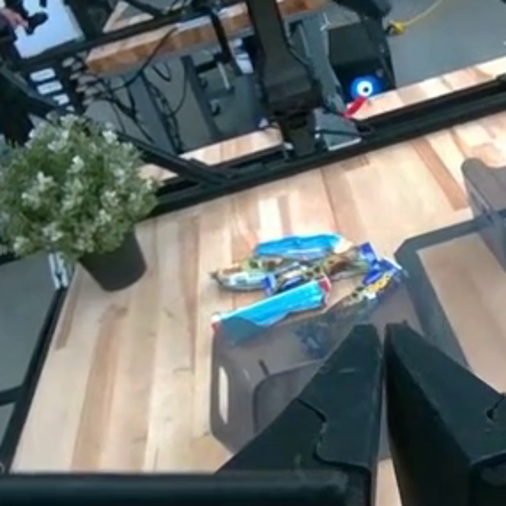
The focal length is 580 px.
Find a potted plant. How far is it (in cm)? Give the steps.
Pixel: (69, 195)
Edge pixels: (56, 253), (99, 124)
Size in the image = √((99 - 56)² + (253 - 124)²) = 136 px
Real size ≈ 15.7 cm
Distance from the camera = focal length × real size / size in the image = 580 × 15.7 / 136 = 67.0 cm
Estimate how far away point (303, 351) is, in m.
0.57
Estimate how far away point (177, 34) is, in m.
1.66
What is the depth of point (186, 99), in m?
2.77
